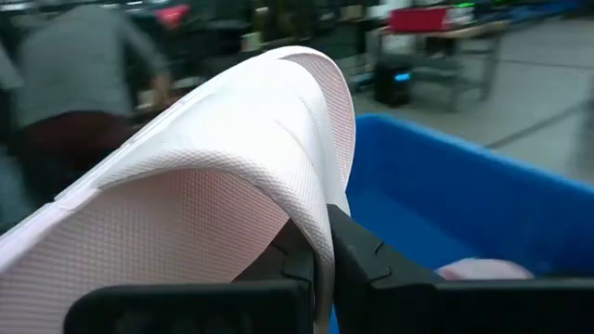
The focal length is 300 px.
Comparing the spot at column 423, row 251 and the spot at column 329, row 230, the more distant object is the spot at column 423, row 251.
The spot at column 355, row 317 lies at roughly 2.8 inches from the camera.
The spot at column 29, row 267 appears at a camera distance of 3.6 inches.
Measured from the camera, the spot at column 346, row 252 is 3.0 inches away.
